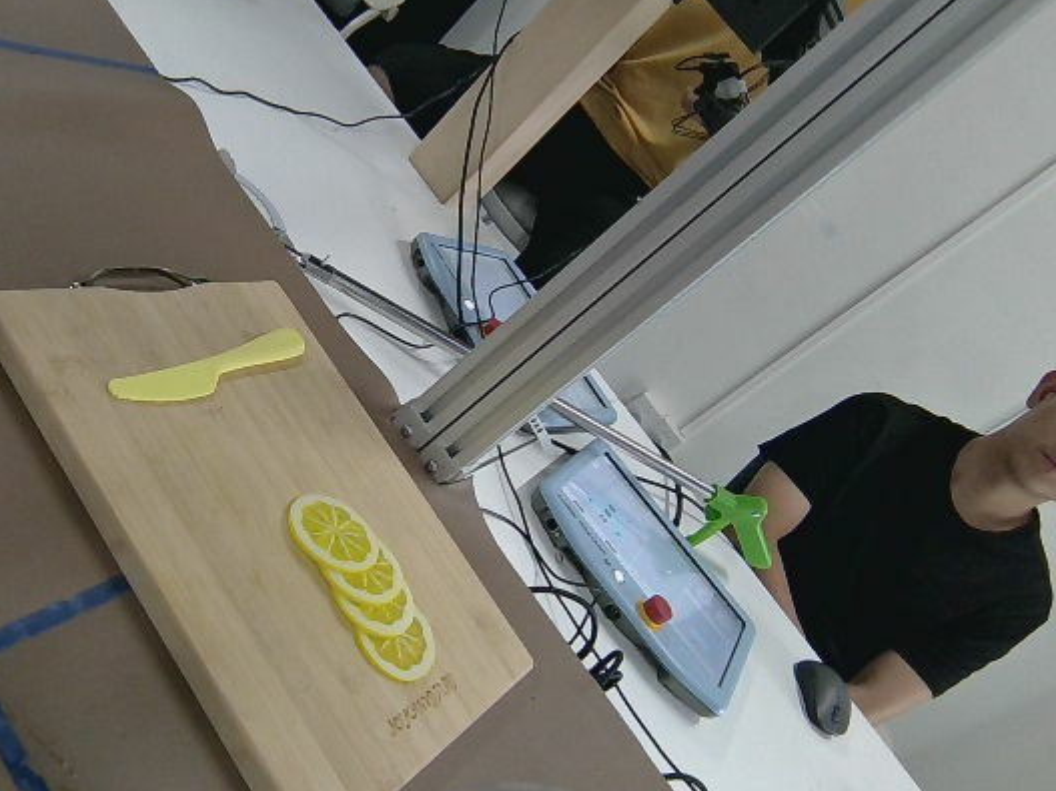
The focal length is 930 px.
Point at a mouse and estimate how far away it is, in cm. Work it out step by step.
Position in the image: (826, 703)
Opposite edges: (815, 661), (834, 733)
Size in pixels = sqrt((834 - 815)^2 + (733 - 661)^2) = 74 px
Actual size: about 9.1 cm
Depth = focal length * actual size / size in pixels = 930 * 9.1 / 74 = 114.4 cm
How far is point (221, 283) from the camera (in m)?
0.664
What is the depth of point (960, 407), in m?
2.223
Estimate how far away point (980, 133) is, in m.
2.076
